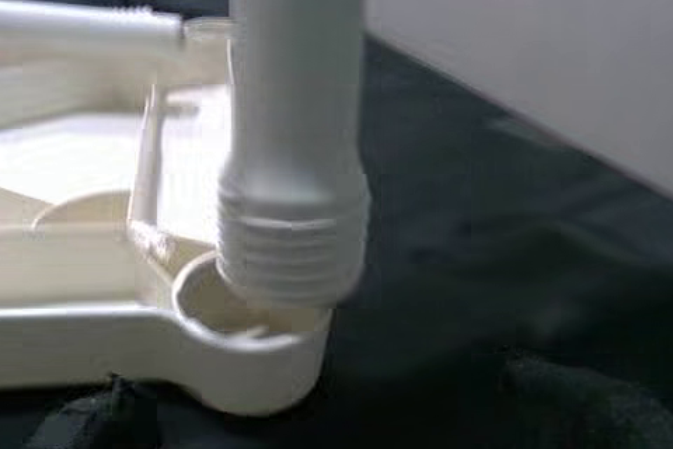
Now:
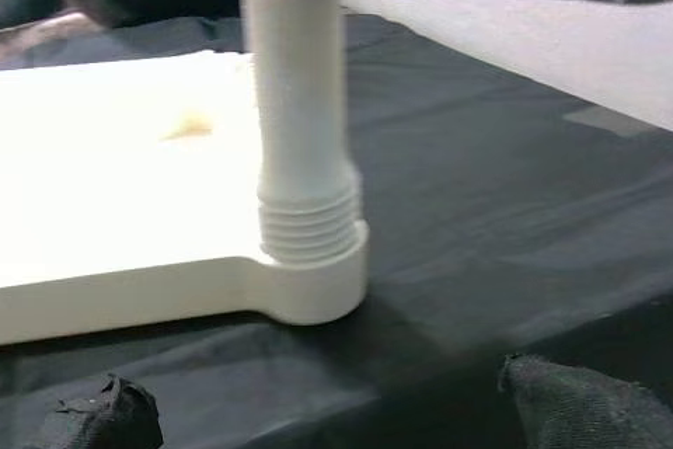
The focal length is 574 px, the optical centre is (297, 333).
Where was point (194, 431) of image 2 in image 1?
out of view
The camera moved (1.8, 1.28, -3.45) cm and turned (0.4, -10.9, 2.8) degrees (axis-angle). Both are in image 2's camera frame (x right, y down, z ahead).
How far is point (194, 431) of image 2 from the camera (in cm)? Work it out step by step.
In image 1: out of view, so can't triangulate
Estimated depth ≈ 21.2 cm
